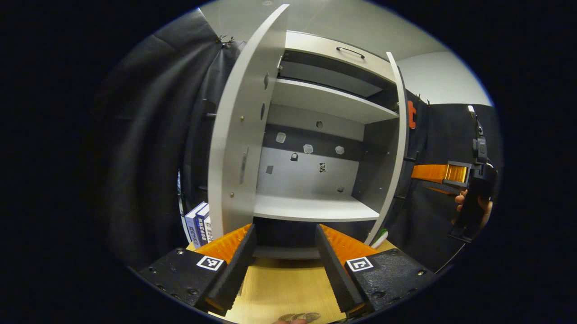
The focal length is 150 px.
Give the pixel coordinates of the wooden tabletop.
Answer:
(284,288)

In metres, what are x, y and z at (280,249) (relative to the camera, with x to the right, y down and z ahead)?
(-0.026, 0.331, 0.417)

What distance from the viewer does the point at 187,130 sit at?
0.55 metres

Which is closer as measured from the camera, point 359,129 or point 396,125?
point 396,125

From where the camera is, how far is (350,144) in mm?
646

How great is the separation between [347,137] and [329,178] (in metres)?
0.24

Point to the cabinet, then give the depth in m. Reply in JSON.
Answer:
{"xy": [315, 209], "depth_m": 0.451}

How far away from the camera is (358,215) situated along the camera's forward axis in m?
0.42

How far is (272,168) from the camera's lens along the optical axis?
64.2 centimetres

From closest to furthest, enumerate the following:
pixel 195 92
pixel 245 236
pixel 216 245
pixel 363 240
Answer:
pixel 216 245 → pixel 245 236 → pixel 363 240 → pixel 195 92

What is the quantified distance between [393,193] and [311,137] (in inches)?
17.06

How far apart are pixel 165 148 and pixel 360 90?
0.92m

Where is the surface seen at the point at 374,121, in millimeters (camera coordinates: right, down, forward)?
(395, -223, 550)

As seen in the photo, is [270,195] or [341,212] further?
[270,195]

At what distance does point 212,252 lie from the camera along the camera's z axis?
0.255ft

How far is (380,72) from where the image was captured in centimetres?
33.5

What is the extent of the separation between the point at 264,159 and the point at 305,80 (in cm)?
48.0

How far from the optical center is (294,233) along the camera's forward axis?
529 millimetres

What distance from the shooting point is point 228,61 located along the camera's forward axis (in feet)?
1.92
